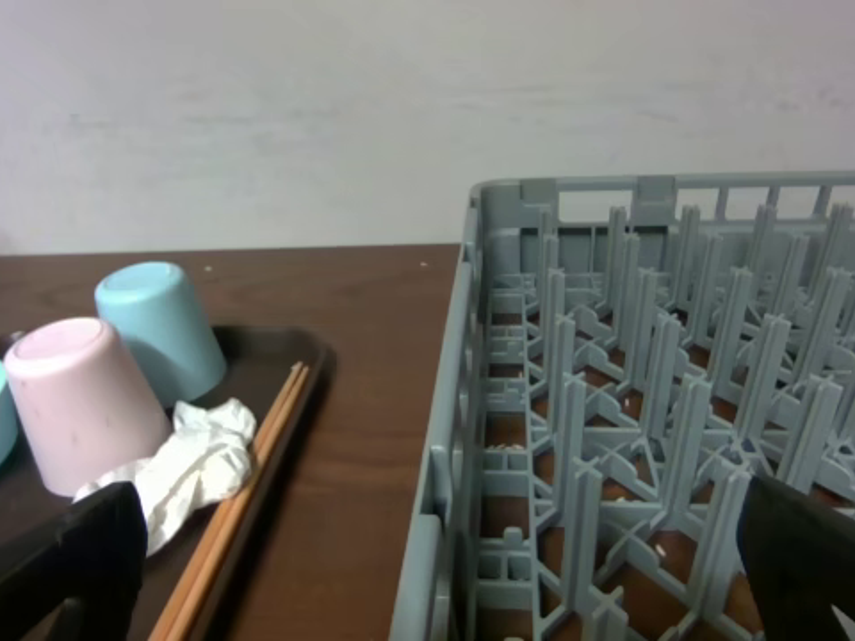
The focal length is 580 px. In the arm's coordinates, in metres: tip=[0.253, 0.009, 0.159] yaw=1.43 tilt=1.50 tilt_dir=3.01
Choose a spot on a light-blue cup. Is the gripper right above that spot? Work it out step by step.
Light-blue cup: pixel (148, 303)
Spot straight below the gripper: below the picture
Gap right in the picture ~ -0.198 m
Gap up in the picture ~ 0.258 m
Picture right, in the arm's axes = (cos(yaw), sin(yaw)) = (cos(1.43), sin(1.43)) = (0.140, 0.990)
Picture up, in the arm's axes = (-sin(yaw), cos(yaw)) = (-0.990, 0.140)
Move = gap right * picture right + gap up * picture up = -0.198 * (0.140, 0.990) + 0.258 * (-0.990, 0.140) = (-0.283, -0.160) m
Target = tip + move = (0.253, 0.009) + (-0.283, -0.160) = (-0.030, -0.151) m
Distance to move = sqrt((-0.283)**2 + (-0.160)**2) = 0.325 m
Lined up (within 0.02 m)? 0.325 >= 0.02, so no
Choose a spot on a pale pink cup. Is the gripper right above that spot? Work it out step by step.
Pale pink cup: pixel (91, 417)
Spot straight below the gripper: below the picture
Gap right in the picture ~ -0.204 m
Gap up in the picture ~ 0.181 m
Picture right, in the arm's axes = (cos(yaw), sin(yaw)) = (cos(1.43), sin(1.43)) = (0.140, 0.990)
Picture up, in the arm's axes = (-sin(yaw), cos(yaw)) = (-0.990, 0.140)
Move = gap right * picture right + gap up * picture up = -0.204 * (0.140, 0.990) + 0.181 * (-0.990, 0.140) = (-0.208, -0.177) m
Target = tip + move = (0.253, 0.009) + (-0.208, -0.177) = (0.045, -0.168) m
Distance to move = sqrt((-0.208)**2 + (-0.177)**2) = 0.273 m
Lined up (within 0.02 m)? 0.273 >= 0.02, so no
